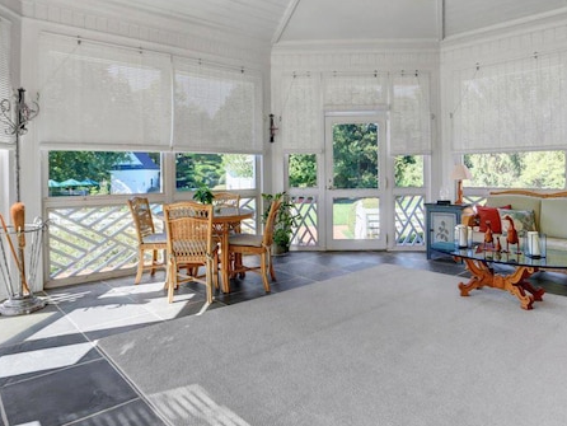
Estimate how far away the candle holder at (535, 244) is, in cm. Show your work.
Endpoints: (535, 230), (535, 259)
True span ≈ 24.3 cm
Apparent span = 259 - 230 = 29 px
Focal length ≈ 400 px
Depth = focal length * true span / apparent span = 400 * 24.3 / 29 = 335.2 cm
